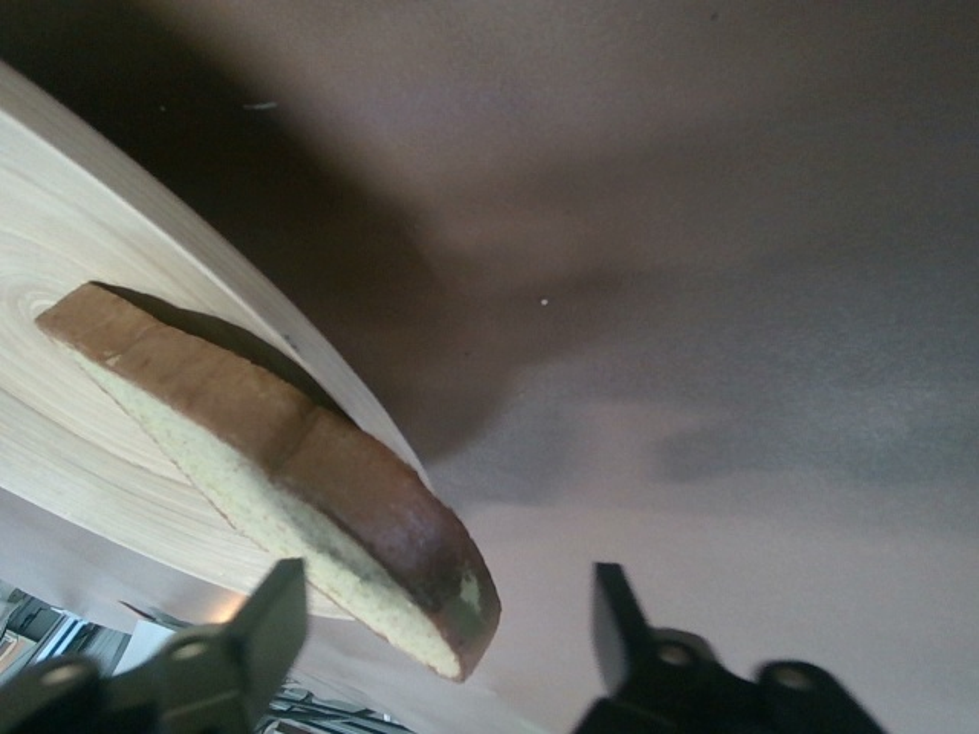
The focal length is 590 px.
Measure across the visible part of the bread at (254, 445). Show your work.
Actual size ≈ 15.3 cm
Edge pixels: (61, 301), (496, 626)
Apparent size = sqrt((496 - 61)^2 + (626 - 301)^2) = 543 px
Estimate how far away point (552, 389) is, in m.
0.167
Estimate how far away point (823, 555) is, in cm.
18.4
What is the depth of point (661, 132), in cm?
10.4
